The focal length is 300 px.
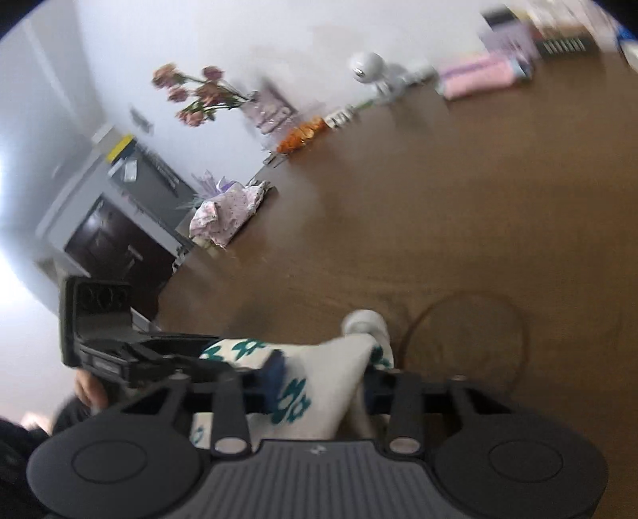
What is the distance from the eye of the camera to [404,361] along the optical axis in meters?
0.176

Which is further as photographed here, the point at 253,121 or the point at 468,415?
the point at 253,121

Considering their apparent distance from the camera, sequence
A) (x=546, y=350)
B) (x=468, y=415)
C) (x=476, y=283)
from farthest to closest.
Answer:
(x=476, y=283) → (x=546, y=350) → (x=468, y=415)

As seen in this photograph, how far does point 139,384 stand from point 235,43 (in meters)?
1.098

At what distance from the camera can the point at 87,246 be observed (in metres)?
3.376

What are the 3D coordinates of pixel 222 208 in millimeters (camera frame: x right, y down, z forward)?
(-213, -174, 608)

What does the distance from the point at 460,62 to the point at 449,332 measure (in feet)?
1.525

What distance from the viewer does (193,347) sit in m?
0.268

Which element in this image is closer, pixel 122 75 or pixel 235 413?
pixel 235 413

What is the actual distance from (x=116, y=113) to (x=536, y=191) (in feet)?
11.338

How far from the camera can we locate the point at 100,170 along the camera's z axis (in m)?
3.187

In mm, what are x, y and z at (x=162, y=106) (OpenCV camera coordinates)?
(-1053, -1218, 1514)

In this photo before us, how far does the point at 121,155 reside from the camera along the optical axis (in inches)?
100.17

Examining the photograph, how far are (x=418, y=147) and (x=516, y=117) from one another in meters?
0.137

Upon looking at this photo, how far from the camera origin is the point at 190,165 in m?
2.216

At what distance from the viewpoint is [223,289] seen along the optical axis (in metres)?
0.493

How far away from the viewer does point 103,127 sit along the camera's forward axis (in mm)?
2589
